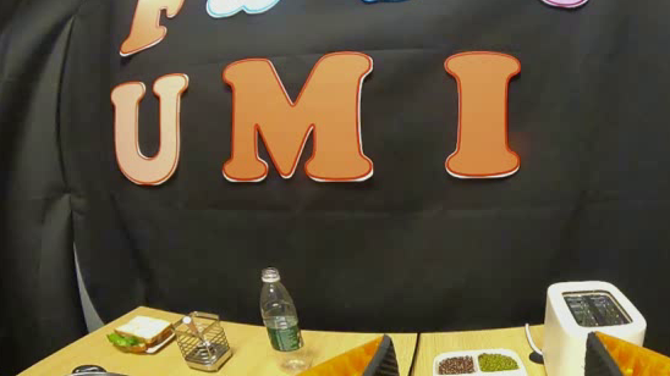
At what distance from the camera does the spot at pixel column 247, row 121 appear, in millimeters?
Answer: 912 millimeters.
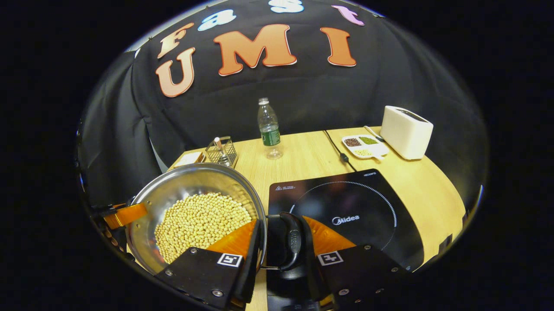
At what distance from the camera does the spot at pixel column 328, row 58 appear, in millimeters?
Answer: 467 millimeters.
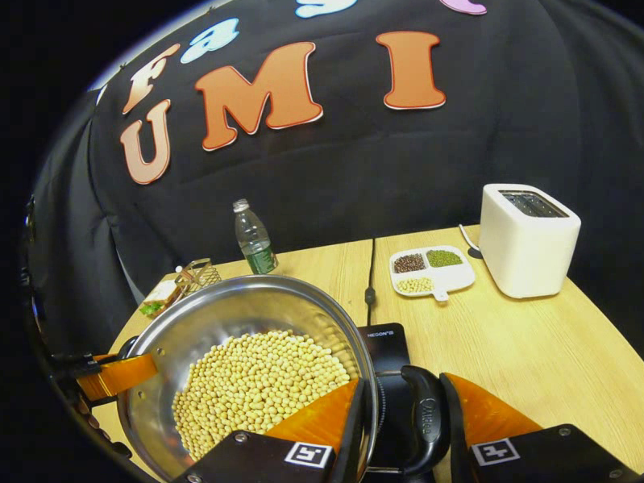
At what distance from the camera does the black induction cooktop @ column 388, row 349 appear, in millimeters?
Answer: 287 millimeters.
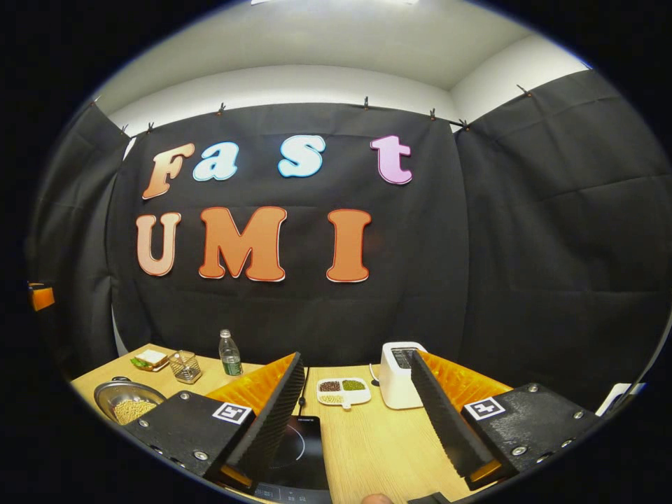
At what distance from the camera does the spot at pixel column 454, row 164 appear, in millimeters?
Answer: 929 millimeters.
